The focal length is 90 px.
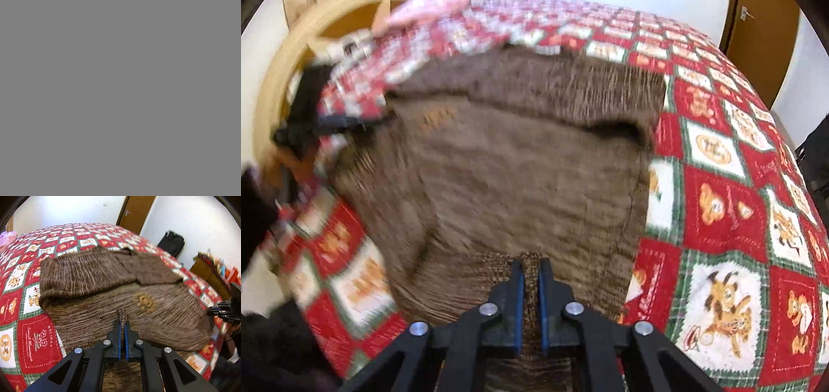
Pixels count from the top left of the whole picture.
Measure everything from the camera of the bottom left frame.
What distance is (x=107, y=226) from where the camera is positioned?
79.3 centimetres

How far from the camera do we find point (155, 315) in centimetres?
17.8

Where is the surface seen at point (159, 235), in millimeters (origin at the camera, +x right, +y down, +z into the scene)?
(1029, -1730, 1908)

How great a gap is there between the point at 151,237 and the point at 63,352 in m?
2.93

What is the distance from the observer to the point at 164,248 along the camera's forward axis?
176.1 centimetres

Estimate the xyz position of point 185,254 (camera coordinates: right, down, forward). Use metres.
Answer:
(1.419, -0.995, 1.501)

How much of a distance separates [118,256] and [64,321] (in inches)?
10.03

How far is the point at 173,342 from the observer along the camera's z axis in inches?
5.67

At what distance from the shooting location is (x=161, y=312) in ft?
0.61

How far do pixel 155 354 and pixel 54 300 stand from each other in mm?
159

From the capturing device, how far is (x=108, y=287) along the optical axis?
0.18 metres

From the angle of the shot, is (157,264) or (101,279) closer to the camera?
(101,279)

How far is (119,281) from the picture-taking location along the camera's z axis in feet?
0.65

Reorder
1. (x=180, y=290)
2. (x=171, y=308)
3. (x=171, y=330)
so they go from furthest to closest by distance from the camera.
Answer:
1. (x=180, y=290)
2. (x=171, y=308)
3. (x=171, y=330)

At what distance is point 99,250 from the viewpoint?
0.868 feet

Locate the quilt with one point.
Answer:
(36, 336)

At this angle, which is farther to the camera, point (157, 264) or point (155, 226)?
point (155, 226)

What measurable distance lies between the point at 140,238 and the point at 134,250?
55.1 cm

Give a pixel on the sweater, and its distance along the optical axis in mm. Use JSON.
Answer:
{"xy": [93, 319], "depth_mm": 133}
